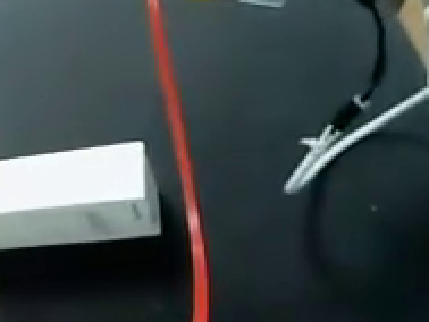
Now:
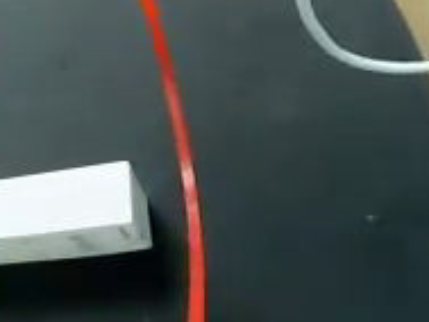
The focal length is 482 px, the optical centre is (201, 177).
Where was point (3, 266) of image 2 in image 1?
[16, 250]
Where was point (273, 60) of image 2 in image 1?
[280, 64]
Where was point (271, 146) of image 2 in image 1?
[278, 141]
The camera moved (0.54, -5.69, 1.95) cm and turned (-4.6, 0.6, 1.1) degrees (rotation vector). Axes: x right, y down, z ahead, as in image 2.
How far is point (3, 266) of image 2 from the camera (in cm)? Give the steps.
Match in image 1: (16, 250)
Lens distortion: too large to triangulate
Depth by eye ≈ 54.0 cm
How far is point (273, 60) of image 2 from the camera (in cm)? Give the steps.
Match in image 1: (280, 64)
Lens distortion: small
Corrected for the turn = (280, 64) rotated by (4.6, -0.6, -1.1) degrees = (274, 21)
Parallax in y = 21 − 60 = -39 px
Pixels from centre = 21 − 177 = -156 px
Depth = (focal length × move down − pixels from centre × move ahead) / parallax = (482 × (-5.69) − (-156) × 1.95) / (-39) = (-2742.58 − (-304.2)) / (-39) = -2438.38 / (-39) = 62.5 cm
